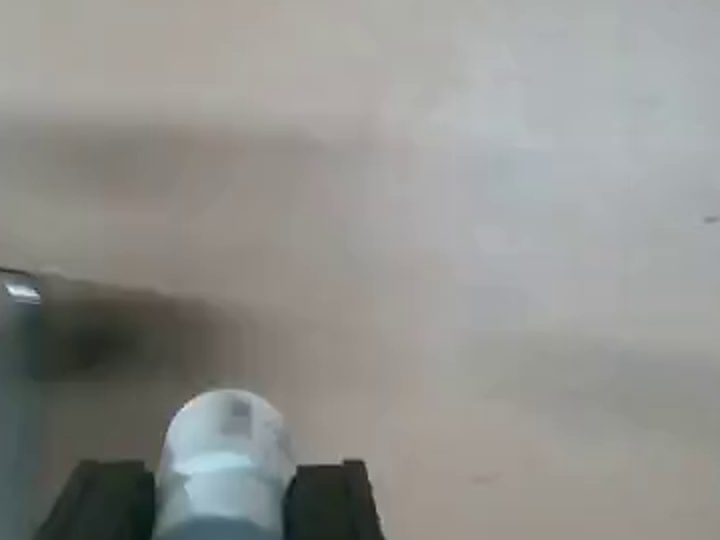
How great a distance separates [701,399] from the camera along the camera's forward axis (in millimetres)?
342

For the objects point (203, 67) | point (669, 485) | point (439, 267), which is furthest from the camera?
point (669, 485)

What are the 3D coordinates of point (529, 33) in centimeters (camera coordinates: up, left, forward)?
(9.3, -6.5, 31.0)

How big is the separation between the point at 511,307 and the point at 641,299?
0.05 metres

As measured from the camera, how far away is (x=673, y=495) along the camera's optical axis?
0.35 meters

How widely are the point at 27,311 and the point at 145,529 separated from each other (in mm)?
206

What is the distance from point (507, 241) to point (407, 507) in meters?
0.12

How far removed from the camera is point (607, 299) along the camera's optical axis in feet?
1.09

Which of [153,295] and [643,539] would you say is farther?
[643,539]

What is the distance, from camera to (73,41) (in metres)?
0.29

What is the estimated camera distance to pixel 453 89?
31.1cm

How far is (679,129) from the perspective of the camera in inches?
12.67

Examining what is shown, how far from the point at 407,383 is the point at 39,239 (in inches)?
6.50

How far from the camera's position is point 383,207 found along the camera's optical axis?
317mm

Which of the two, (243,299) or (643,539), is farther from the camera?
(643,539)

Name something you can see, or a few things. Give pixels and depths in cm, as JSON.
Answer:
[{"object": "small white medicine bottle", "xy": [229, 447], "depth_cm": 13.5}]

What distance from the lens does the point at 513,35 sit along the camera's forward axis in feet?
1.02

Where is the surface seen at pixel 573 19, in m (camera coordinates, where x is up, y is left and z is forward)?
(0.098, -0.082, 0.311)
